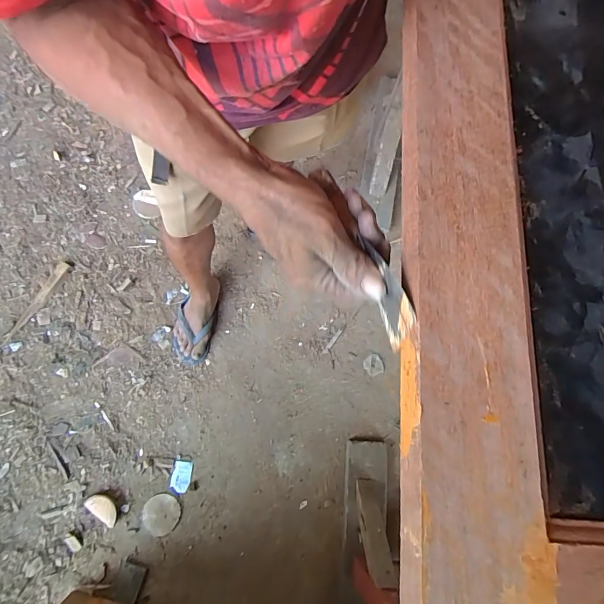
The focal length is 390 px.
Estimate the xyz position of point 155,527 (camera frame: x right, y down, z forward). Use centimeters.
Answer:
(-37.5, 57.8, 99.0)

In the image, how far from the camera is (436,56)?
0.30 metres

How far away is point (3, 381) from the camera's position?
100.3 centimetres

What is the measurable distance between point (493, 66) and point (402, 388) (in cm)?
25.9

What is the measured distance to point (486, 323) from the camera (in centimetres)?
24.1

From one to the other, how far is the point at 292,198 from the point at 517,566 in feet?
0.83

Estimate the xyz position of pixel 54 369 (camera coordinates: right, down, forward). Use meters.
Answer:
(-0.660, 0.180, 1.027)

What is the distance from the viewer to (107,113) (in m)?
0.31

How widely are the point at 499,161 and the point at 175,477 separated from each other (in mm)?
1060

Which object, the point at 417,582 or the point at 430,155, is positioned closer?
the point at 417,582

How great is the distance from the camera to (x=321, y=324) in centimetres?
115.9

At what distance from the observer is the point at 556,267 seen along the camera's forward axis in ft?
0.89

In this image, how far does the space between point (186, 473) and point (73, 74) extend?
38.60 inches

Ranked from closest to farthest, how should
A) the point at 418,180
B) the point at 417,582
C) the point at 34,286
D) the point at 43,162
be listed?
the point at 417,582, the point at 418,180, the point at 34,286, the point at 43,162

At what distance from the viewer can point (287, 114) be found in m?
0.54

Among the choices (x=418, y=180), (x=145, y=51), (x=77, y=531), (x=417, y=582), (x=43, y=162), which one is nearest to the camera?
(x=417, y=582)

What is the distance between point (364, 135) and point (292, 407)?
94.0 cm

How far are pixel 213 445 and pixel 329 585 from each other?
44.9 cm

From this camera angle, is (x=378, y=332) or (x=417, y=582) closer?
(x=417, y=582)

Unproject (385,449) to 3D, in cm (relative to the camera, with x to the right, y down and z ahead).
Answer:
(23.1, 41.0, 107.1)

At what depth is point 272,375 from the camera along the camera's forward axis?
1.11 metres

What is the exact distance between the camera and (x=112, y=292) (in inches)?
43.04
